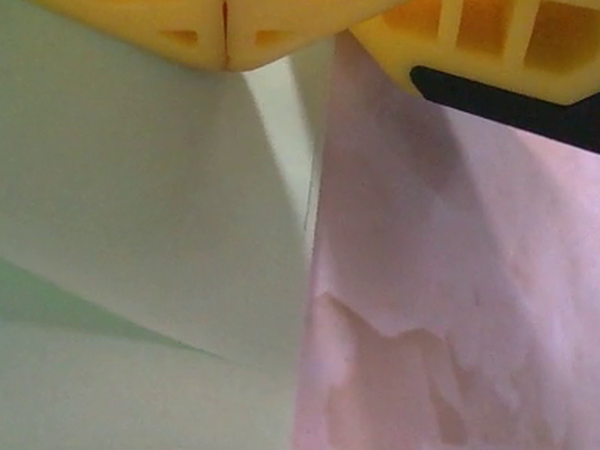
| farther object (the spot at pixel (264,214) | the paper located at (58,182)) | The spot at pixel (264,214). |
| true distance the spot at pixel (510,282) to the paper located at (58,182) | 4 in. |
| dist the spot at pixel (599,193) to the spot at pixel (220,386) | 6 in. |
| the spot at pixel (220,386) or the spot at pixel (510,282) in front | The spot at pixel (220,386). |
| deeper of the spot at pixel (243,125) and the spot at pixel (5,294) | The spot at pixel (243,125). |
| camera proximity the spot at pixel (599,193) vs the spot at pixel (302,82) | The spot at pixel (302,82). |
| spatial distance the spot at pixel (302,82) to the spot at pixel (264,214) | 1 in. |
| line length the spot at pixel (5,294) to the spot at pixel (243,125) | 2 in. |
